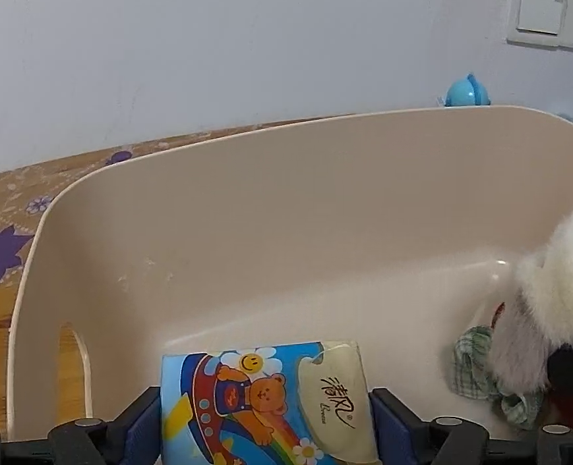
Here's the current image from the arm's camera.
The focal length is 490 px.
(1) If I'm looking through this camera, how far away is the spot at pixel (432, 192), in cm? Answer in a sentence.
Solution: The camera sees the spot at pixel (432, 192) at a depth of 29.1 centimetres.
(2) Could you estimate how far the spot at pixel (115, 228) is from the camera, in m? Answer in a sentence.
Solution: From where the picture was taken, the spot at pixel (115, 228) is about 0.235 metres away.
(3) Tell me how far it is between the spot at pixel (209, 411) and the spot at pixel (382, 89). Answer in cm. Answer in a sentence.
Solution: The straight-line distance between the spot at pixel (209, 411) and the spot at pixel (382, 89) is 47.3 centimetres.
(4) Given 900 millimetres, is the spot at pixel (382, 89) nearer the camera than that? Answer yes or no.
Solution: Yes.
